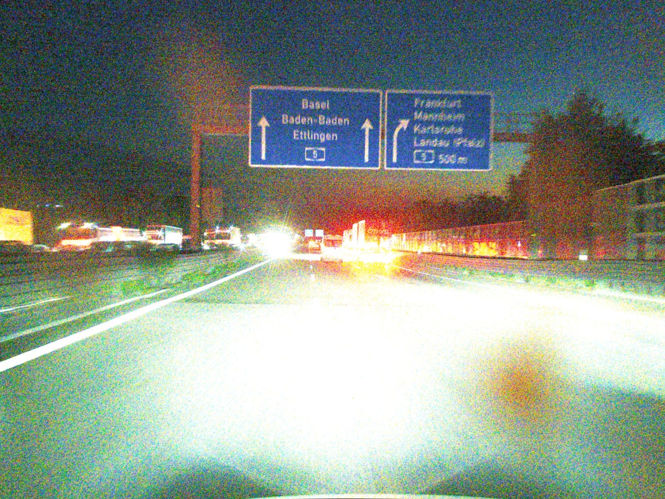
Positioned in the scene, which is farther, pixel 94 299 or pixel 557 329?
pixel 94 299

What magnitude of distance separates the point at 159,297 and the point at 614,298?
13.8 metres

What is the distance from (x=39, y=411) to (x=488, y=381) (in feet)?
15.1

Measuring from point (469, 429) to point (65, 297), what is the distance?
1125 cm

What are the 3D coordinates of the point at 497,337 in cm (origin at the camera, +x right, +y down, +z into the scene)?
(275, 140, 1113)

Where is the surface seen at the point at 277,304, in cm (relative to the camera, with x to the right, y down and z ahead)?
(-141, 133, 1721)

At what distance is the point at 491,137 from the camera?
36.0 meters

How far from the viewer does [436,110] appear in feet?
118

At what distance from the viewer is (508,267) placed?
38.4 meters

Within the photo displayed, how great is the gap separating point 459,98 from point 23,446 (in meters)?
33.4

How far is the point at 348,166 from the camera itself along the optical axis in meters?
35.9

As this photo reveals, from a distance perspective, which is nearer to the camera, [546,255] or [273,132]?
[273,132]

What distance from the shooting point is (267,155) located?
118 feet

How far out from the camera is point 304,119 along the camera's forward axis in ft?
117

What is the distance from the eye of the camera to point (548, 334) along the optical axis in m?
11.8

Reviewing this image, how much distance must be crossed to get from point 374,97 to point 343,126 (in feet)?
7.41

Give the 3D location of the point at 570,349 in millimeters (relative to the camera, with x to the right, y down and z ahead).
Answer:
(3542, 1418, 9931)

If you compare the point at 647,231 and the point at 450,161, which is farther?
the point at 450,161

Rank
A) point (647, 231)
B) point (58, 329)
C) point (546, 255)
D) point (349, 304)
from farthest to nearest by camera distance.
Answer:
point (546, 255) > point (647, 231) > point (349, 304) > point (58, 329)

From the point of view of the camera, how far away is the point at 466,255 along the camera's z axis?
49.1 m

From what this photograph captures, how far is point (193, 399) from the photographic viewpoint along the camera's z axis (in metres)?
6.59

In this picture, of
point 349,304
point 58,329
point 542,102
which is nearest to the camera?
point 58,329

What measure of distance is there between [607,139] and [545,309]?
939 inches
